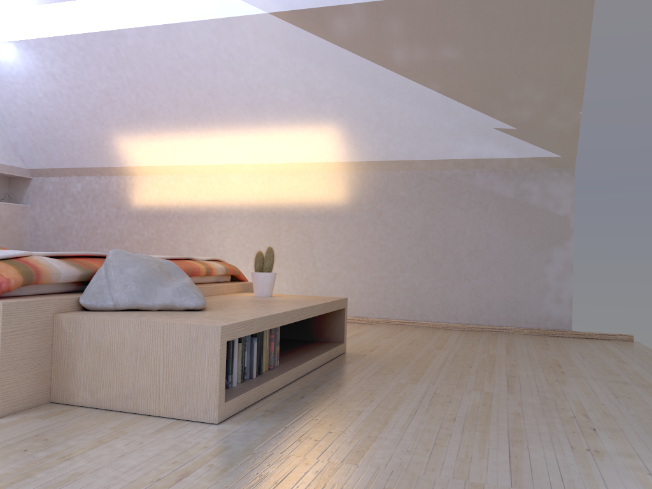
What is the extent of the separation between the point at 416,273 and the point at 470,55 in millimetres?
1662

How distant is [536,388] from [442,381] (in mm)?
389

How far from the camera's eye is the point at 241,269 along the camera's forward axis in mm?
4914

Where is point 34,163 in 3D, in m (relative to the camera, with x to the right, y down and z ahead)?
(-2.84, -0.78, 5.50)

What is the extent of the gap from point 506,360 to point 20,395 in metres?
2.34

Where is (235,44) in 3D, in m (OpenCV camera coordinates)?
(-0.66, -1.46, 4.13)

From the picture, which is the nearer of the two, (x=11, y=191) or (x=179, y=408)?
(x=179, y=408)

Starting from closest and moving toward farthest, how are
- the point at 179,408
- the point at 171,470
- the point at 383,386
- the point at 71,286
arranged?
the point at 171,470
the point at 179,408
the point at 71,286
the point at 383,386

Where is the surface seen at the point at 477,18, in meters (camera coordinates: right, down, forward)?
(0.97, -1.44, 3.60)

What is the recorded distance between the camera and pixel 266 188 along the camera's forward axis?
4.87 metres

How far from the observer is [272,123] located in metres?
4.51

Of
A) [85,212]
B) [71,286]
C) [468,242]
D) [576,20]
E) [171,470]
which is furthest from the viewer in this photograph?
[85,212]

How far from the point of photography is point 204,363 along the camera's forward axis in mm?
1767

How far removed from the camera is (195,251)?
16.6 ft

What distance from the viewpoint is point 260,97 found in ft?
14.4

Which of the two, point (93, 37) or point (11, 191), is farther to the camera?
point (11, 191)

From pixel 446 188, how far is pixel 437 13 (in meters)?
1.32

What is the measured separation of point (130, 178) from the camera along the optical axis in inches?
208

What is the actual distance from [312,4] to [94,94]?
212 cm

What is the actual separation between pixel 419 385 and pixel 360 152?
2.50 metres

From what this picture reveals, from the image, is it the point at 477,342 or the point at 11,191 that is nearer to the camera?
the point at 477,342

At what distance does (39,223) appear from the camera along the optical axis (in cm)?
559

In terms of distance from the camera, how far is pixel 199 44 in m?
4.20
